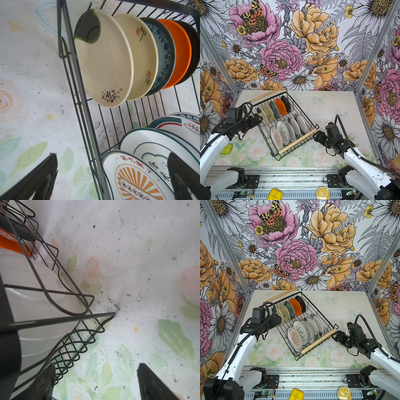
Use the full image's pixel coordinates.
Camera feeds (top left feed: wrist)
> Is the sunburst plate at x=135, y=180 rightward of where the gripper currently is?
yes
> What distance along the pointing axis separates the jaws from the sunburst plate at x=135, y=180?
5.0 centimetres
